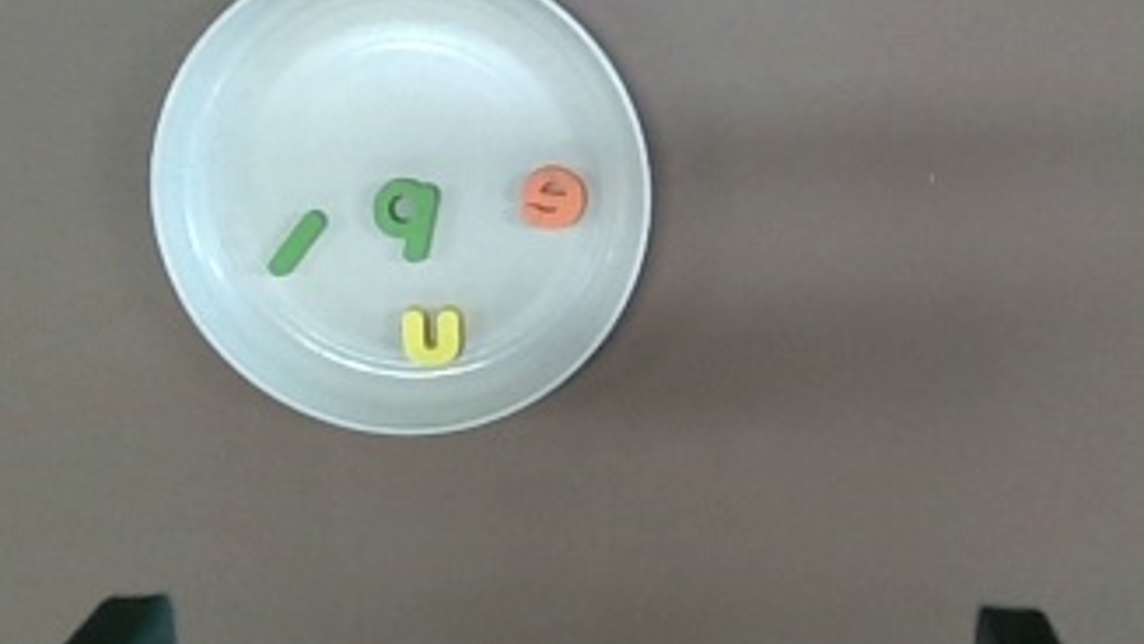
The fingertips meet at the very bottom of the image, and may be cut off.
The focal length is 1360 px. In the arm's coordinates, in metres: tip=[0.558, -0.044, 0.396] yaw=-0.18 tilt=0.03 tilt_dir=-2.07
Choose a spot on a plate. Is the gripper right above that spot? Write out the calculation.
Plate: pixel (400, 187)
Spot straight below the gripper: (651, 146)
Error right in the picture ≈ -0.103 m
Error up in the picture ≈ -0.015 m
Picture right, in the arm's axes = (cos(yaw), sin(yaw)) = (cos(-0.18), sin(-0.18)) = (0.984, -0.179)
Picture up, in the arm's axes = (-sin(yaw), cos(yaw)) = (0.179, 0.984)
Move = error right * picture right + error up * picture up = -0.103 * (0.984, -0.179) + (-0.015) * (0.179, 0.984) = (-0.104, 0.004) m
Goal = tip + move = (0.558, -0.044) + (-0.104, 0.004) = (0.454, -0.040) m
Length of the move = sqrt((-0.104)^2 + 0.004^2) = 0.104 m
Lined up (within 0.02 m)? 0.104 >= 0.02, so no
